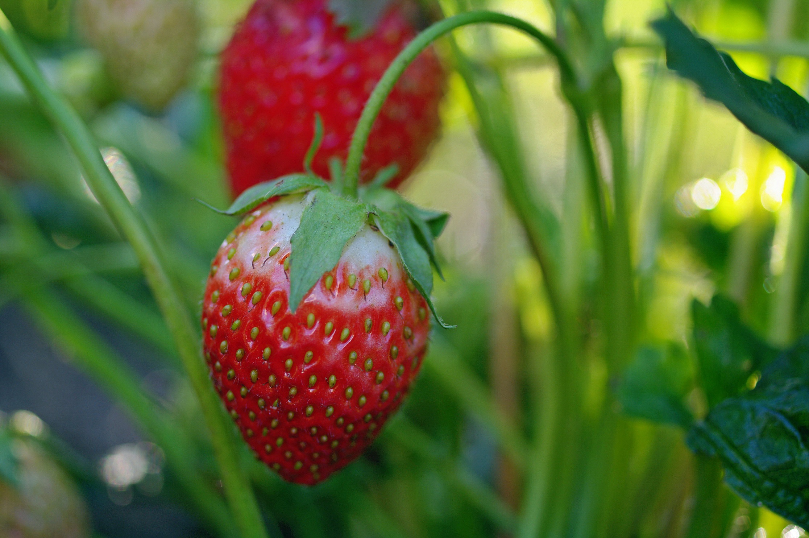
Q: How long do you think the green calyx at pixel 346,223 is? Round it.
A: 3 cm
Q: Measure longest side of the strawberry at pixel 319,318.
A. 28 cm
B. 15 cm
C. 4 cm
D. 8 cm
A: C.
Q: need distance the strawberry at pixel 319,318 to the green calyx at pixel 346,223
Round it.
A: 1 cm
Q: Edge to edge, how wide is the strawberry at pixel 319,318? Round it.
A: 3 cm
